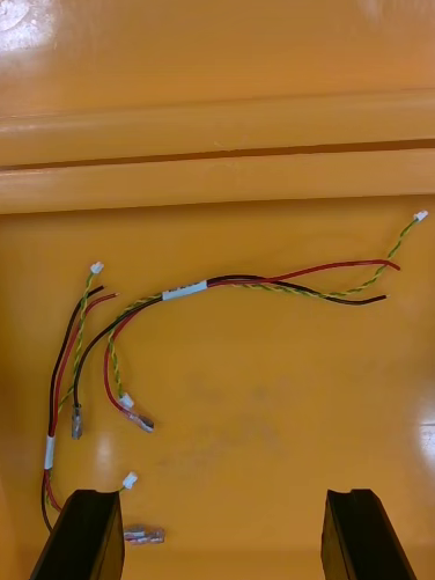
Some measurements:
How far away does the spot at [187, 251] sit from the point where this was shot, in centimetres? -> Approximately 23.1 centimetres.
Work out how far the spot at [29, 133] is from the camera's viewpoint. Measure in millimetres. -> Approximately 155 millimetres.
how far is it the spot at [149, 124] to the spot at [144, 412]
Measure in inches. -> Approximately 6.6 inches.
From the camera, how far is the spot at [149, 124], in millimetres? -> Approximately 152 millimetres.
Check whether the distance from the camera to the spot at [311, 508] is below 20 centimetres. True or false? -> False.
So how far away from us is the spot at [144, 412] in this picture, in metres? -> Approximately 0.263 metres.
